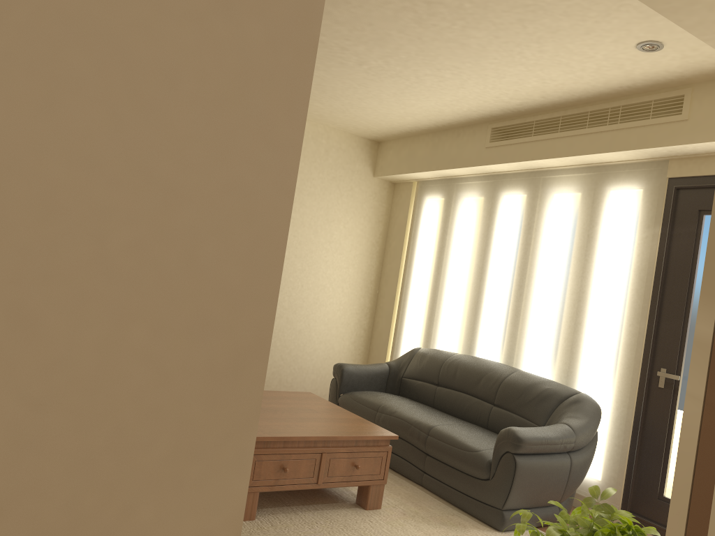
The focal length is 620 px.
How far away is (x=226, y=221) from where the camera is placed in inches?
22.2

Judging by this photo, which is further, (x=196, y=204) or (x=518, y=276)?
(x=518, y=276)

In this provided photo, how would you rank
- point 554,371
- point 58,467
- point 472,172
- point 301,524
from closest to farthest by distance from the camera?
point 58,467, point 301,524, point 554,371, point 472,172

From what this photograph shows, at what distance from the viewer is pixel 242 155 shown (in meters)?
0.57

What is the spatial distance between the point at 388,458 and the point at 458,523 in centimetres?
59

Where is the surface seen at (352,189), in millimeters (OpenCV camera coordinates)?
(-58, -868, 6843)

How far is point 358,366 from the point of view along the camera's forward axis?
18.8ft

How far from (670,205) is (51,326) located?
179 inches

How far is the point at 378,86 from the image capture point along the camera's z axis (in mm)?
5012

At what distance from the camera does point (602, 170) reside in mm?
4799

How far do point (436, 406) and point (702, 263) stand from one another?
2351mm

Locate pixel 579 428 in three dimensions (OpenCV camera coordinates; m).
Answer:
(1.49, 1.08, 4.15)

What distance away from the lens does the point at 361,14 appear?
372cm

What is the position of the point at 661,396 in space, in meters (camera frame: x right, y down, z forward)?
(2.06, 0.87, 4.20)

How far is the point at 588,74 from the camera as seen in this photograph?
13.4 ft

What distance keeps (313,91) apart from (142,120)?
513cm

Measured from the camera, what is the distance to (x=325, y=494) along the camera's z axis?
159 inches

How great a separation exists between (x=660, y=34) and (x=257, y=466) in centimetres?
325

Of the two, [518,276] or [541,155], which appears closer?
[541,155]

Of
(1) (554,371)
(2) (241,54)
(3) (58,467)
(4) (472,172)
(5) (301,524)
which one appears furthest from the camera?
(4) (472,172)

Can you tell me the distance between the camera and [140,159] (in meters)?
0.52

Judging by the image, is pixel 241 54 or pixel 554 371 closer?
pixel 241 54

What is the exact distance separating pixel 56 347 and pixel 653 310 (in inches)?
176
